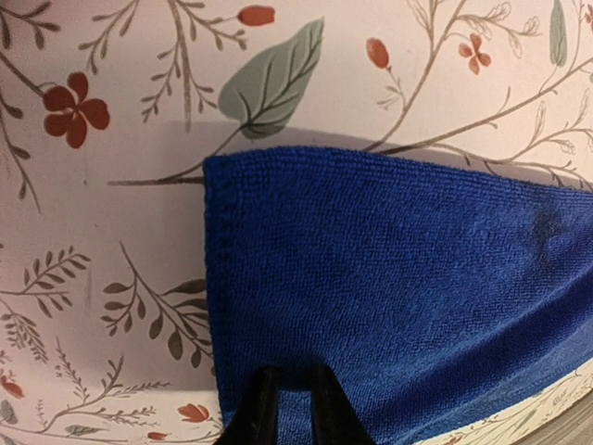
how much to move the arm left or right and up or down so it lines up with the blue towel at x=437, y=283
Give it in centimetres.
Slide 4.6 cm right and 2.8 cm up.
From this vantage point, how far off is the blue towel at x=437, y=283, in centimetres?
Its depth is about 9.3 cm.
